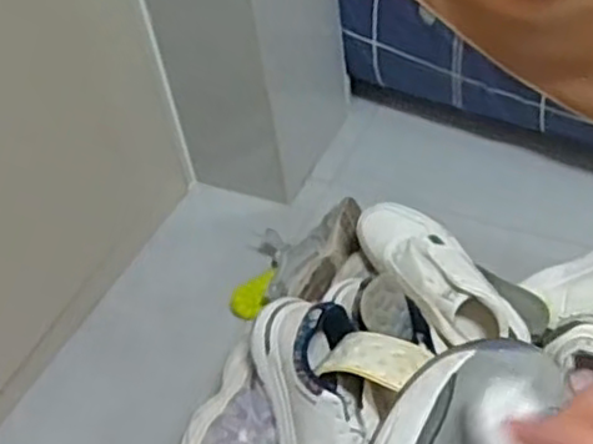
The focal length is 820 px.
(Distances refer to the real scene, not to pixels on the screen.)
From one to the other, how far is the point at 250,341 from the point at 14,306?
1.128 feet

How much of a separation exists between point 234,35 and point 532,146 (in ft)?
1.909

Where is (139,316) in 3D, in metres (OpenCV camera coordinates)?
(-0.221, 0.143, 1.263)

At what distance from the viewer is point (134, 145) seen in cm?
127.6

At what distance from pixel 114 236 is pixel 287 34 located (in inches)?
16.04

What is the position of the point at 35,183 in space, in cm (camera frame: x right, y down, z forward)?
(-32.6, -4.5, 115.0)

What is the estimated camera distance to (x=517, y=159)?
1.457 meters

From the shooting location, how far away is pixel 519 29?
122.1 centimetres

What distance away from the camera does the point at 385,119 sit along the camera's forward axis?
153.3cm

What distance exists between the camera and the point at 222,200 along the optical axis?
4.703ft

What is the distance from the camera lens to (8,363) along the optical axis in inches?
46.69

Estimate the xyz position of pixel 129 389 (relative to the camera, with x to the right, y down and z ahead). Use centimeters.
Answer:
(-22.1, 23.6, 117.9)

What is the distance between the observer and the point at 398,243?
43.59 inches

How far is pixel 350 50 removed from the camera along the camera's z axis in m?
1.534

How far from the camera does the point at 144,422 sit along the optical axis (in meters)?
1.145
